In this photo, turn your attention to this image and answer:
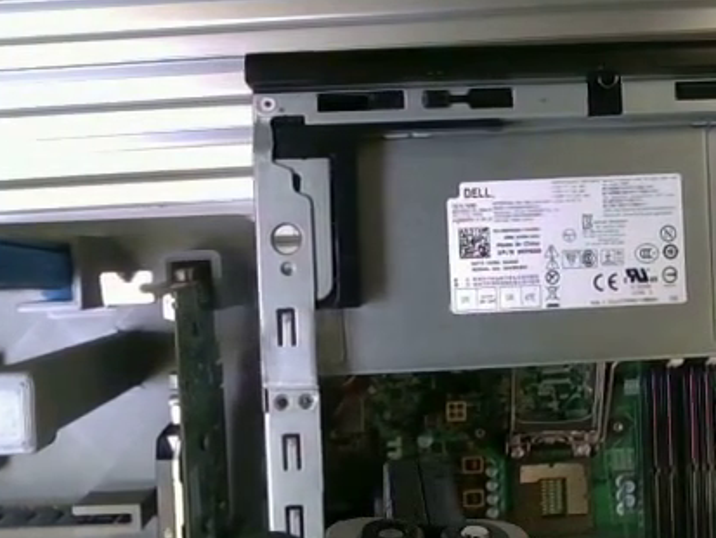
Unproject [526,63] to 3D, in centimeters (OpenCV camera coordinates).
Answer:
(5.2, -6.4, 21.1)

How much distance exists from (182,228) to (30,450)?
0.163m

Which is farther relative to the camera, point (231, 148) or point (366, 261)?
point (231, 148)

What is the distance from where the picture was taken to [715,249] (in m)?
0.222

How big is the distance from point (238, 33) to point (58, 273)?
0.528 ft

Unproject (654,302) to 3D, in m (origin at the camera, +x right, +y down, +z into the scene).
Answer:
(0.097, 0.011, 0.222)

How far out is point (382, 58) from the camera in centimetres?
21.2

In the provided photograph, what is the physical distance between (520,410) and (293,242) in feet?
0.679

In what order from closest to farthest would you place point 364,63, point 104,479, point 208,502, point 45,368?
point 364,63, point 45,368, point 208,502, point 104,479

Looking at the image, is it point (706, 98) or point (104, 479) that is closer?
point (706, 98)

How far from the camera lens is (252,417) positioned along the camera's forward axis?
381mm

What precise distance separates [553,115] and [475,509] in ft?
0.751

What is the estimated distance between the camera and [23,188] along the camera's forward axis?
382mm

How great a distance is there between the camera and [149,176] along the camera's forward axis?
38.1cm

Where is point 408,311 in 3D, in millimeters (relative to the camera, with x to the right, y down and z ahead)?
(16, 14, 223)

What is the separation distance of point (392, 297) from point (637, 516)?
0.235 meters

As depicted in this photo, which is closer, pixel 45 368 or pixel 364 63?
pixel 364 63

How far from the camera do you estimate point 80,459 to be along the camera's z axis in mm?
375

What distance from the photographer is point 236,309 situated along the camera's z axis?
379 millimetres

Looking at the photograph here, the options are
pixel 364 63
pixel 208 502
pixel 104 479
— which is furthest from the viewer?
pixel 104 479

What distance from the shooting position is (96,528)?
1.163 feet

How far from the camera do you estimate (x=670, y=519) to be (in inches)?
14.25

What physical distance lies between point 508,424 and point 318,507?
0.596 ft
